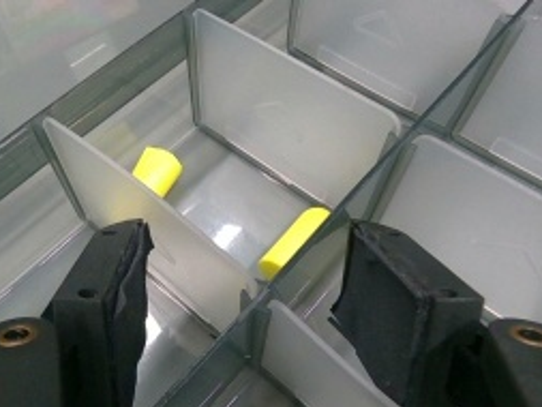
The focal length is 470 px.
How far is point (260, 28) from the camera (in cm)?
16.5
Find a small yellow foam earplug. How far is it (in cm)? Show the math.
Position in the image: (159, 166)
Edge pixels: (142, 157), (174, 181)
Size in pixels = √((174 − 142)² + (181 − 157)²) = 40 px
Physical size ≈ 1.2 cm
Distance = focal length × physical size / size in pixels = 470 × 1.2 / 40 = 14.1 cm
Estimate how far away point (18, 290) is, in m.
0.128
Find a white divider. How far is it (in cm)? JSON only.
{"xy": [200, 273], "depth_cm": 9.2}
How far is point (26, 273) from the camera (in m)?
0.131
